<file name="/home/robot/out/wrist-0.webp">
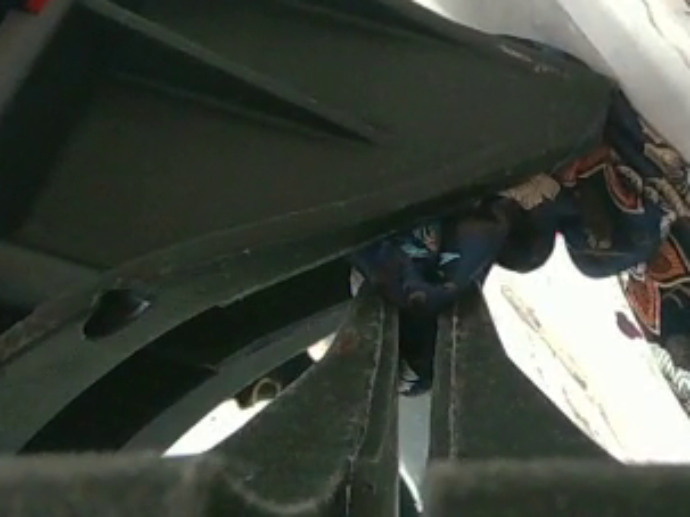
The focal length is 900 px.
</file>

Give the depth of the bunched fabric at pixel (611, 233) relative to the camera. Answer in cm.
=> 14.7 cm
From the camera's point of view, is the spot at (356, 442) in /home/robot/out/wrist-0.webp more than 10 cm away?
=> nope
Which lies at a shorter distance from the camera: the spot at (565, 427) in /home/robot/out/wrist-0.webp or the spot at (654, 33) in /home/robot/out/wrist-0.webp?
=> the spot at (565, 427) in /home/robot/out/wrist-0.webp
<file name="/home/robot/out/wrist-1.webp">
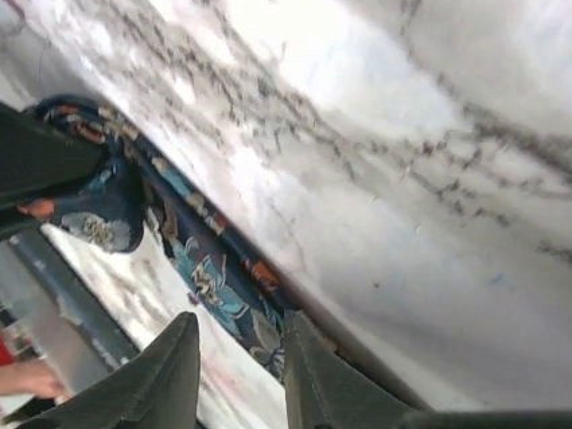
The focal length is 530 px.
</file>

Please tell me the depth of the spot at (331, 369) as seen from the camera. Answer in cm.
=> 9.7 cm
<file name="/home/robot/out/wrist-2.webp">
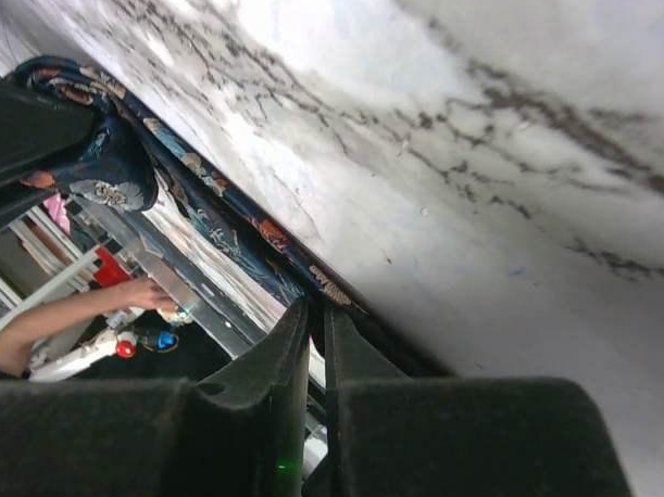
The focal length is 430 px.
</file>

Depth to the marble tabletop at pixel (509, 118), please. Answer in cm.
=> 5.2 cm
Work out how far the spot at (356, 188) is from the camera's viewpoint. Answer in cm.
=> 8.8 cm
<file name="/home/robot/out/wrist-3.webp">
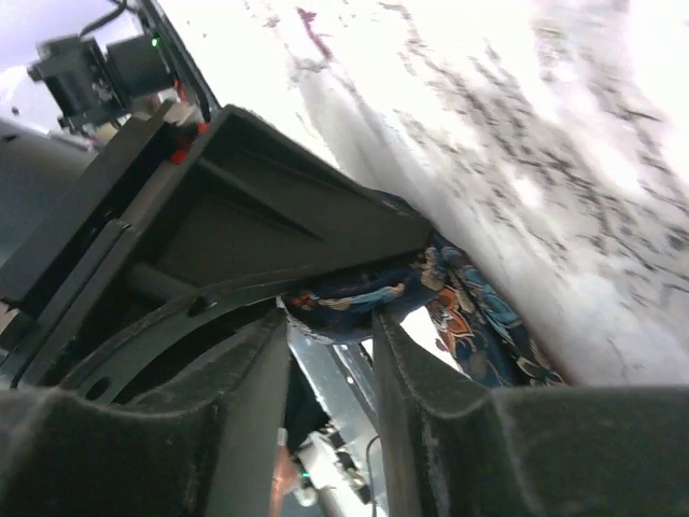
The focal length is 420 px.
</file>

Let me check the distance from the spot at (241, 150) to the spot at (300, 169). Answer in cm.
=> 2.2 cm
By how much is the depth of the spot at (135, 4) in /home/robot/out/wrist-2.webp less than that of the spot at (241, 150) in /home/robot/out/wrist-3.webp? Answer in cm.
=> 4.8 cm
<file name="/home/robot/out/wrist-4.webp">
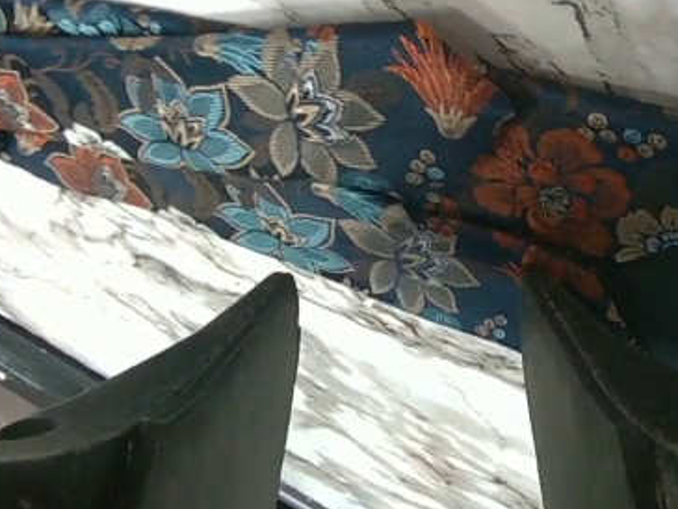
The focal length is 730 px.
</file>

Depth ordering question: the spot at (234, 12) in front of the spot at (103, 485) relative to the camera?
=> nope
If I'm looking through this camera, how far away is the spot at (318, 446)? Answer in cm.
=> 31.9 cm
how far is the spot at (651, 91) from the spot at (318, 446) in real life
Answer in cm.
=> 24.2 cm
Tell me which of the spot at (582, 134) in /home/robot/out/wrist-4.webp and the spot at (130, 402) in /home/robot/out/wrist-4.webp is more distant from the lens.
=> the spot at (582, 134) in /home/robot/out/wrist-4.webp
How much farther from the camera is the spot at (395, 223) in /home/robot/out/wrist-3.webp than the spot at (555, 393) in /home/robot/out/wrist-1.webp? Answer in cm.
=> 3.7 cm
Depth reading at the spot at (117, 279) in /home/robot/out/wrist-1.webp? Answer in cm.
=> 30.6 cm
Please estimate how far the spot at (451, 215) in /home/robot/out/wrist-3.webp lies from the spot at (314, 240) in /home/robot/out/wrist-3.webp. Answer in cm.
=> 4.6 cm
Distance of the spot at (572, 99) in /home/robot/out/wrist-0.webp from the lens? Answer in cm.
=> 13.7 cm
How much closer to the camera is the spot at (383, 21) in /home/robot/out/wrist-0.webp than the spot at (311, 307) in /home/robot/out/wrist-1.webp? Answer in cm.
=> 2.4 cm
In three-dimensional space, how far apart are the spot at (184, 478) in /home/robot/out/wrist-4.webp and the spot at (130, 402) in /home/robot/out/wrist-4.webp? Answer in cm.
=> 1.1 cm
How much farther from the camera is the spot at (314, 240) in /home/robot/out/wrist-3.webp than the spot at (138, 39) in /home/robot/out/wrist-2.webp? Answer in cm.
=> 2.8 cm
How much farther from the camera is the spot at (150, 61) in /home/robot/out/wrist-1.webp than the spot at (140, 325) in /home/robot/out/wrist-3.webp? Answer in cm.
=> 5.3 cm
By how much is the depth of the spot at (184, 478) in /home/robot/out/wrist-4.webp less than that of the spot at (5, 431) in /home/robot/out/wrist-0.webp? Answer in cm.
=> 3.3 cm
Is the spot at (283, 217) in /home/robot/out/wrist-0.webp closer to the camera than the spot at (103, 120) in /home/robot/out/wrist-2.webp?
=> yep
